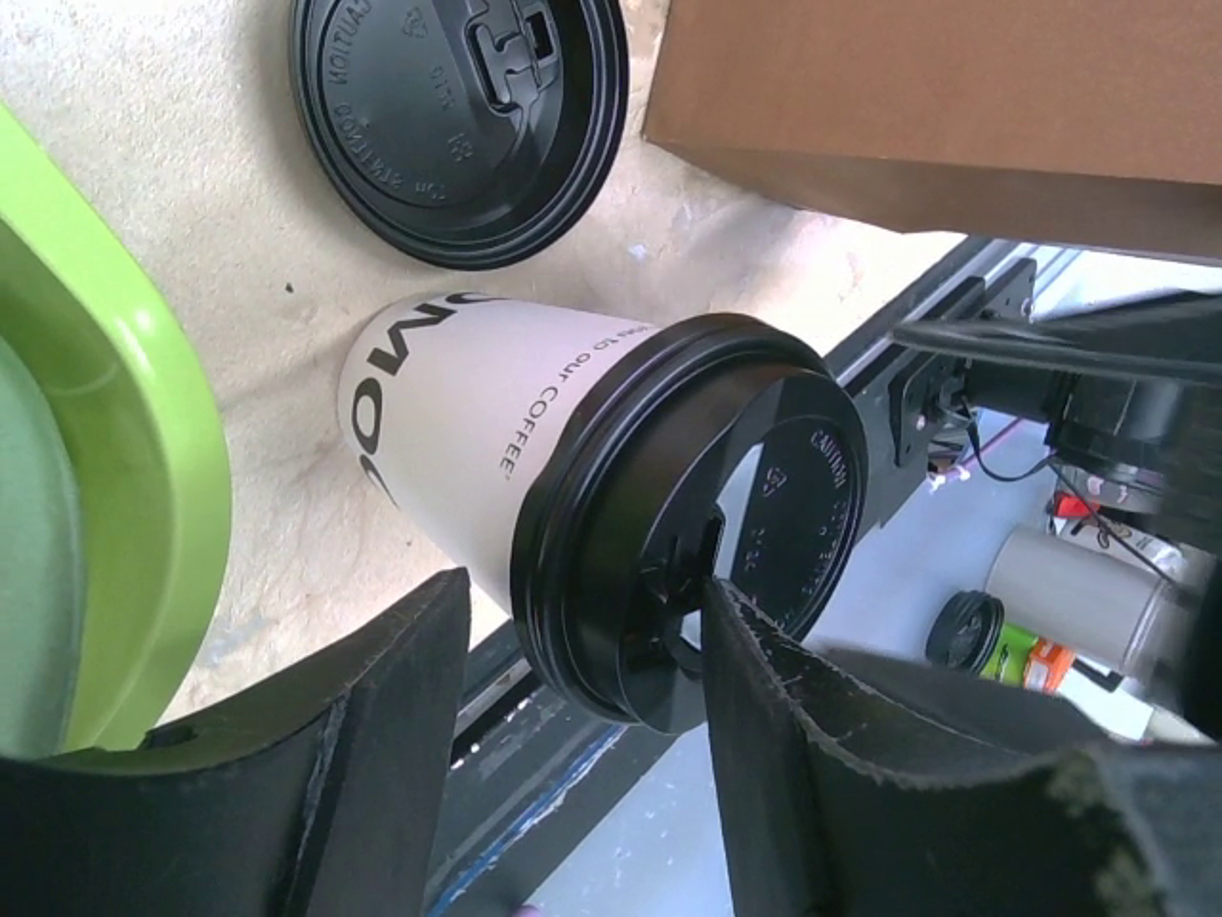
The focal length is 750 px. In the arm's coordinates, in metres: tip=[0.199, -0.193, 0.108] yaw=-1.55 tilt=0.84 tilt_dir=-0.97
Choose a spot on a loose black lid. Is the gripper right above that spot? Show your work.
Loose black lid: pixel (459, 115)
Spot straight below the gripper: (582, 588)
Offset right in the picture ≈ 0.038 m, ignoring height (the point only appears left of the landing spot because of the viewpoint)
Offset up in the picture ≈ 0.086 m
Picture right, in the arm's axes = (cos(yaw), sin(yaw)) = (cos(-1.55), sin(-1.55)) = (0.021, -1.000)
Picture up, in the arm's axes = (-sin(yaw), cos(yaw)) = (1.000, 0.021)
Move = offset right × picture right + offset up × picture up = 0.038 × (0.021, -1.000) + 0.086 × (1.000, 0.021) = (0.087, -0.036) m
Goal = tip + move = (0.199, -0.193) + (0.087, -0.036) = (0.286, -0.229) m
Distance to move = √(0.087² + (-0.036)²) = 0.094 m
Lined up (within 0.02 m)? 0.094 ≥ 0.02, so no
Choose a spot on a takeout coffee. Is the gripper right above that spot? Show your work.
Takeout coffee: pixel (459, 411)
Spot straight below the gripper: (582, 588)
Offset right in the picture ≈ -0.004 m
Offset up in the picture ≈ 0.028 m
Picture right, in the arm's axes = (cos(yaw), sin(yaw)) = (cos(-1.55), sin(-1.55)) = (0.021, -1.000)
Picture up, in the arm's axes = (-sin(yaw), cos(yaw)) = (1.000, 0.021)
Move = offset right × picture right + offset up × picture up = -0.004 × (0.021, -1.000) + 0.028 × (1.000, 0.021) = (0.028, 0.005) m
Goal = tip + move = (0.199, -0.193) + (0.028, 0.005) = (0.227, -0.188) m
Distance to move = √(0.028² + 0.005²) = 0.028 m
Lined up (within 0.02 m)? 0.028 ≥ 0.02, so no
